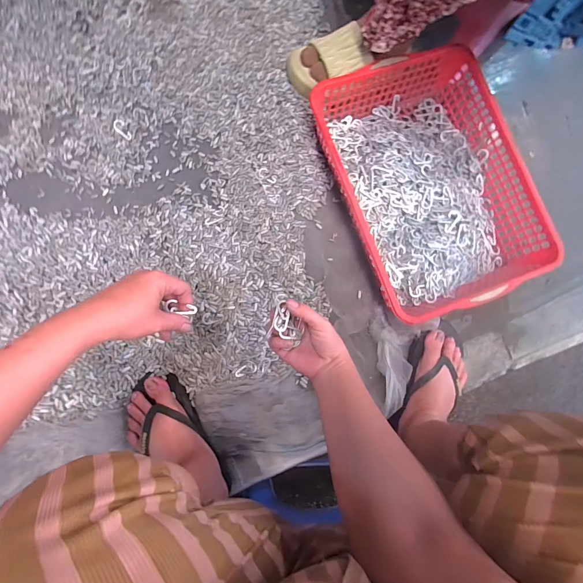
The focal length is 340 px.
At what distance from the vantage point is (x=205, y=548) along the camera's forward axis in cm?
24.7

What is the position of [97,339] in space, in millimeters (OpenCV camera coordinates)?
(-180, 44, 314)

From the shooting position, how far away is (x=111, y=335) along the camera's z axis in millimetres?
323

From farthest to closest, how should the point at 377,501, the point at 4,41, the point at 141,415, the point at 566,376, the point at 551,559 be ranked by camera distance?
the point at 566,376 > the point at 4,41 > the point at 141,415 > the point at 377,501 > the point at 551,559

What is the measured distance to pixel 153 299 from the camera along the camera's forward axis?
350 millimetres

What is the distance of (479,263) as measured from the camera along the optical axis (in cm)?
60.0

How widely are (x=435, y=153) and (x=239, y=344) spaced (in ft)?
1.564

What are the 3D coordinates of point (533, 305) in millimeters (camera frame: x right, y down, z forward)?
(442, 26, 617)

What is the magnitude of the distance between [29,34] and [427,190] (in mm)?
735

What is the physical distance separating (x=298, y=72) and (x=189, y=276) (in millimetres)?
394

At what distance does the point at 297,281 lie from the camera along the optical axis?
0.580 m

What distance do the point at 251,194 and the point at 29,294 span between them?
1.249 feet

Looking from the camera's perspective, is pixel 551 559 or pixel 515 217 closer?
pixel 551 559

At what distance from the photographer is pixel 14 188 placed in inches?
22.39

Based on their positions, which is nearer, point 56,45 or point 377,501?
point 377,501

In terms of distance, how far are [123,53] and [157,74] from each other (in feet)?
0.222

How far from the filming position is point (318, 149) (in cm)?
60.9

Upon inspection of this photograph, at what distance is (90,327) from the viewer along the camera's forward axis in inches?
12.20

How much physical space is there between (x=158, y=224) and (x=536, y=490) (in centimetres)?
58.4

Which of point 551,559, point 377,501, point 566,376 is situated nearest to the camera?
point 551,559

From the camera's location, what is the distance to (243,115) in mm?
608

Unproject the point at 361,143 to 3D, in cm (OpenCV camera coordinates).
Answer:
(12.4, -26.2, 59.6)

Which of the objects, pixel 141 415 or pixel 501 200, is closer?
pixel 141 415
